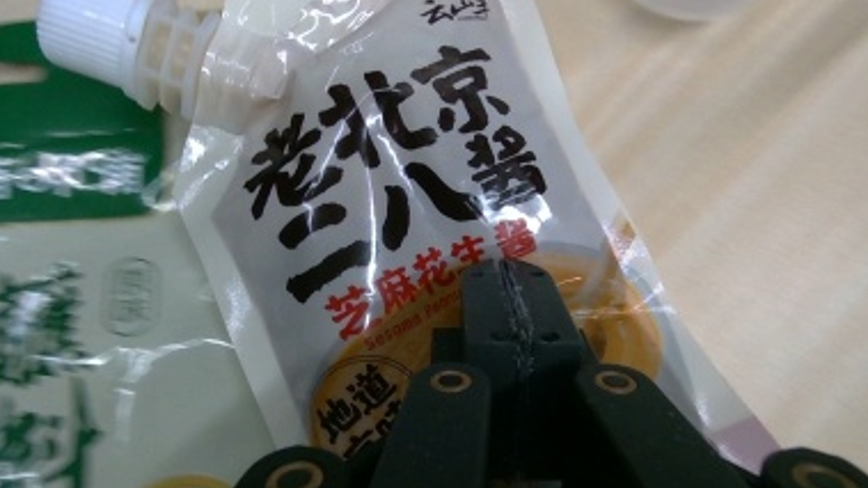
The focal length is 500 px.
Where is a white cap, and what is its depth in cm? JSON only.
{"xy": [88, 24], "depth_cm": 10.2}
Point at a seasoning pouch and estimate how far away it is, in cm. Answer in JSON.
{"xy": [120, 429], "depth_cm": 9.9}
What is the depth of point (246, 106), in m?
0.102
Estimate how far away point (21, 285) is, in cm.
10.2
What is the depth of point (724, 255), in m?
0.121
